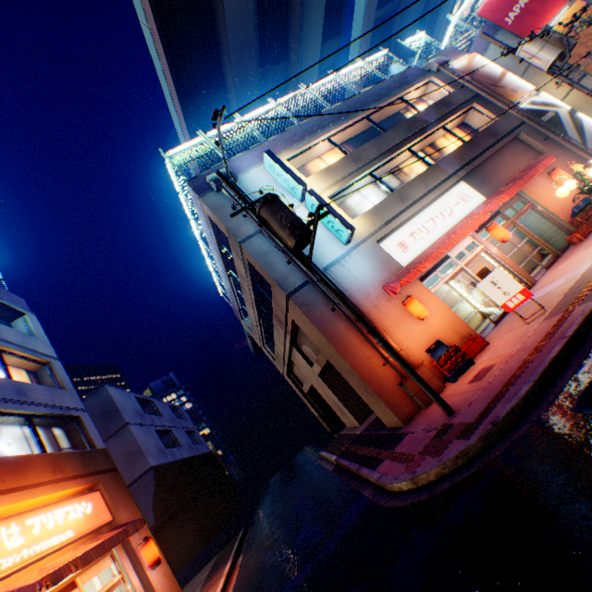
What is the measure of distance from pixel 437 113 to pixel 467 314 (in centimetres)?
1109

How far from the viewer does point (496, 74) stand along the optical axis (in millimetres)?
17500

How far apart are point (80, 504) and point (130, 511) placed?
2544 mm

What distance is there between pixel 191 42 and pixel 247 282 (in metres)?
19.0

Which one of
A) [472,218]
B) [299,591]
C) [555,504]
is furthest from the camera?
[472,218]

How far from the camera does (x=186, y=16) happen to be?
64.7 ft

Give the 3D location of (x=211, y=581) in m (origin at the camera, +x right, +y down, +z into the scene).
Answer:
(-3.29, 11.08, 11.49)

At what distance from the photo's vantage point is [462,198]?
13.8m

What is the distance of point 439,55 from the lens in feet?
60.6

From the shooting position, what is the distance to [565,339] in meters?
5.86

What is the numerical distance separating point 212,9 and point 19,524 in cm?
2838

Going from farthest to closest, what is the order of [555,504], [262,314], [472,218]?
[262,314]
[472,218]
[555,504]

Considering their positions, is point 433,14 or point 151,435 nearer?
point 151,435

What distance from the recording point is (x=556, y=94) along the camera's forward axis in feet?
61.4

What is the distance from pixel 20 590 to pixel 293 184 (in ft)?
44.3

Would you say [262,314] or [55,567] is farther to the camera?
[262,314]

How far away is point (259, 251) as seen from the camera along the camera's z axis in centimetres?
1171

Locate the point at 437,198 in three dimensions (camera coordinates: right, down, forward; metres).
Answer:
(6.56, -4.51, 13.68)

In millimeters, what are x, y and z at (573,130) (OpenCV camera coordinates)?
(14666, -8711, 15617)

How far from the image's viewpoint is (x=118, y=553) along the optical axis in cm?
986

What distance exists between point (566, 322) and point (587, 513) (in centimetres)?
494

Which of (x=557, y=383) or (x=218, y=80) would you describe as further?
(x=218, y=80)

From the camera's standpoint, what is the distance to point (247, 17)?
20594 millimetres
